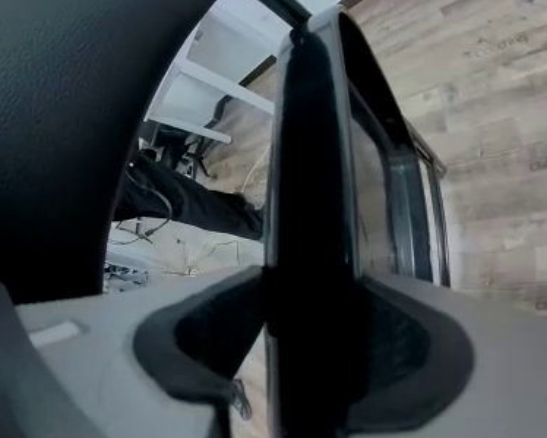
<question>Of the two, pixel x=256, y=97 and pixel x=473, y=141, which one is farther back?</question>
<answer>Pixel x=256, y=97</answer>
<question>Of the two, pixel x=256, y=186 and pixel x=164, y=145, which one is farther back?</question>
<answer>Pixel x=164, y=145</answer>
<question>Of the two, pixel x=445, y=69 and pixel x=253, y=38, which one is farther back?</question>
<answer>Pixel x=253, y=38</answer>
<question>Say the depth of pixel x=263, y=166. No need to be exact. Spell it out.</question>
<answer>One hundred forty-eight centimetres</answer>
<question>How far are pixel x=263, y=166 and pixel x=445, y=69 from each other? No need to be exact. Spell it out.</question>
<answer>One hundred nineteen centimetres</answer>
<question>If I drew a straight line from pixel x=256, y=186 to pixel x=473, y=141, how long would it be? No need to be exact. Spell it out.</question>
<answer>One hundred twenty-seven centimetres</answer>
